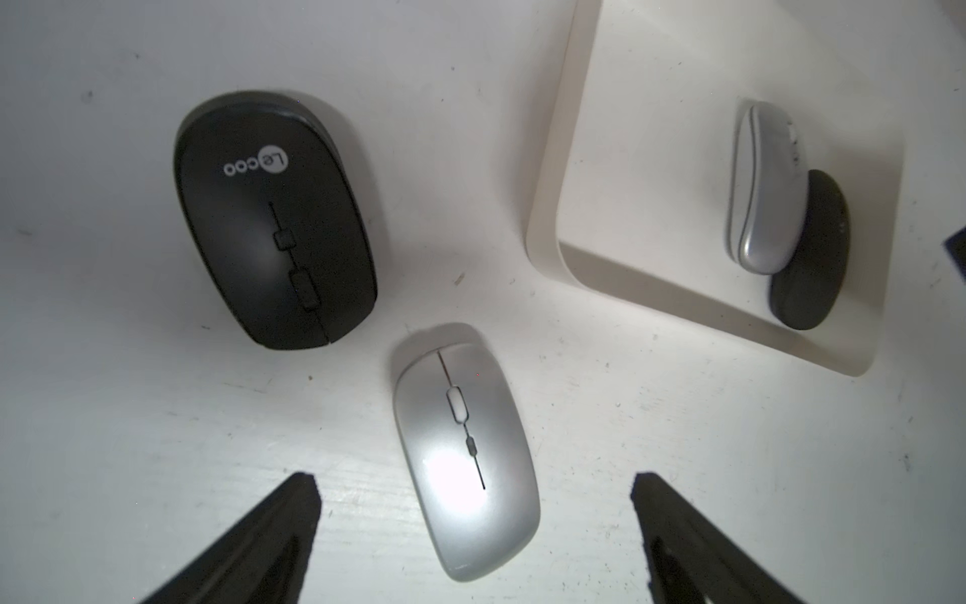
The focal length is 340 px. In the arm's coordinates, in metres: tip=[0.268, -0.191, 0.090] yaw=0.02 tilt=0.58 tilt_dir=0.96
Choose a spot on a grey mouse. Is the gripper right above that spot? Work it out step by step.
Grey mouse: pixel (458, 420)
Where the gripper would land: (428, 414)
Error right in the picture ~ 0.013 m
Error up in the picture ~ -0.003 m
Picture right, in the arm's axes = (cos(yaw), sin(yaw)) = (cos(0.02), sin(0.02)) = (1.000, 0.020)
Picture up, in the arm's axes = (-sin(yaw), cos(yaw)) = (-0.020, 1.000)
Move = error right * picture right + error up * picture up = 0.013 * (1.000, 0.020) + (-0.003) * (-0.020, 1.000) = (0.013, -0.003) m
Target = tip + move = (0.268, -0.191) + (0.013, -0.003) = (0.281, -0.194) m
Length of the move = sqrt(0.013**2 + (-0.003)**2) = 0.013 m
Lined up (within 0.02 m)? 0.013 < 0.02, so yes
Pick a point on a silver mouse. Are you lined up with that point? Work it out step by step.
Silver mouse: pixel (770, 194)
Where the gripper would land: (428, 414)
Error right in the picture ~ 0.223 m
Error up in the picture ~ 0.110 m
Picture right, in the arm's axes = (cos(yaw), sin(yaw)) = (cos(0.02), sin(0.02)) = (1.000, 0.020)
Picture up, in the arm's axes = (-sin(yaw), cos(yaw)) = (-0.020, 1.000)
Move = error right * picture right + error up * picture up = 0.223 * (1.000, 0.020) + 0.110 * (-0.020, 1.000) = (0.221, 0.114) m
Target = tip + move = (0.268, -0.191) + (0.221, 0.114) = (0.489, -0.077) m
Length of the move = sqrt(0.221**2 + 0.114**2) = 0.249 m
Lined up (within 0.02 m)? 0.249 >= 0.02, so no
